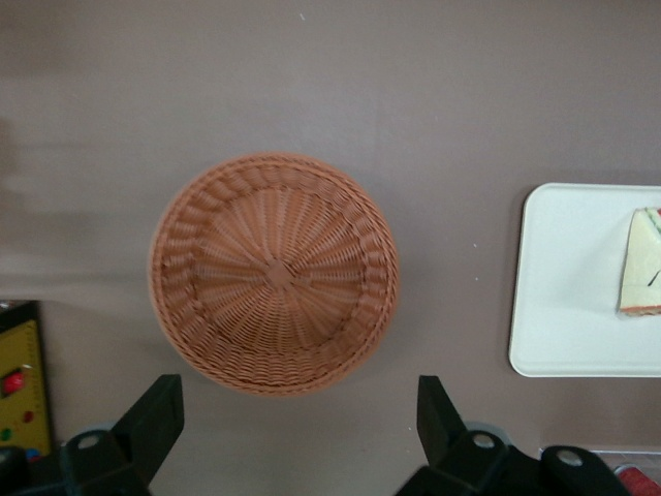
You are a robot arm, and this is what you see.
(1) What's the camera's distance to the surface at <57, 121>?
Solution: 48.6 cm
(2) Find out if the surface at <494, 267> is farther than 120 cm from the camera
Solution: no
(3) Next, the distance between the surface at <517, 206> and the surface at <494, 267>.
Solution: 8.6 cm
